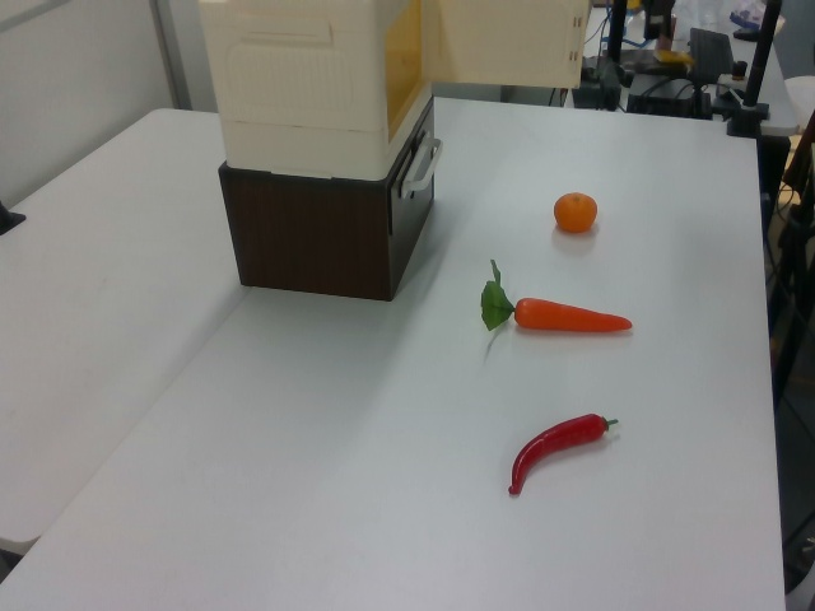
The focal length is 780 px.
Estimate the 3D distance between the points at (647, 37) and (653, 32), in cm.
1.2
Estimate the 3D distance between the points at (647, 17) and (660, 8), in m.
0.035
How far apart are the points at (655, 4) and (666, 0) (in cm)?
1.9
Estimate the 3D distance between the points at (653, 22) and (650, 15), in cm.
1.1
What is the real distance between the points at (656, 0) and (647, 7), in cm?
4.4
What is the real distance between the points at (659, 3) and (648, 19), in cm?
5.1
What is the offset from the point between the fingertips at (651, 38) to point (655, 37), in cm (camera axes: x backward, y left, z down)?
0.7, -0.4, 0.0
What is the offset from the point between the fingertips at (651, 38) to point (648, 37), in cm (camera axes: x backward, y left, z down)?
0.7, 0.6, 0.1
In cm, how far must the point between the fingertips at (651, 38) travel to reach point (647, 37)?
1.1
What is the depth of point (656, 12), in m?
1.120
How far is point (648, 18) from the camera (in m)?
1.150
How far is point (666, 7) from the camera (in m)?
1.121
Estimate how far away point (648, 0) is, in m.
1.139
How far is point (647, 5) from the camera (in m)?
1.148
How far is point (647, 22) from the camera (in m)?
1.155
